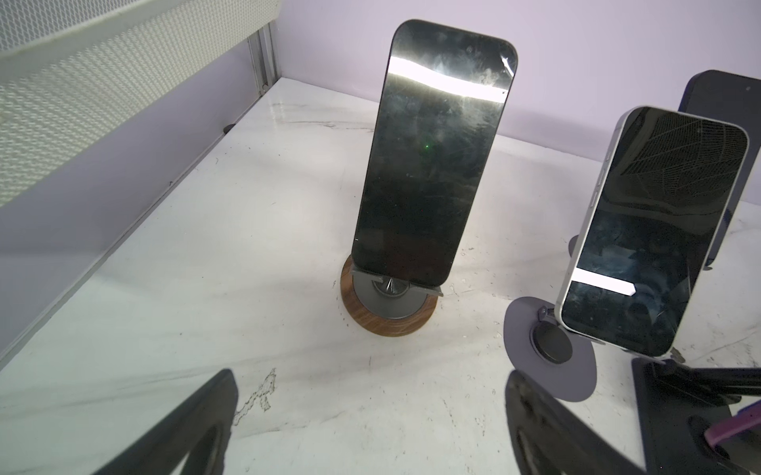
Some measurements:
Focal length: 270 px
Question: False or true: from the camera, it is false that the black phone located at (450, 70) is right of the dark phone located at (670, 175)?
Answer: True

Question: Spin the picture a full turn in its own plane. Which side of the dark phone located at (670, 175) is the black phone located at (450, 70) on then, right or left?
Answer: Left

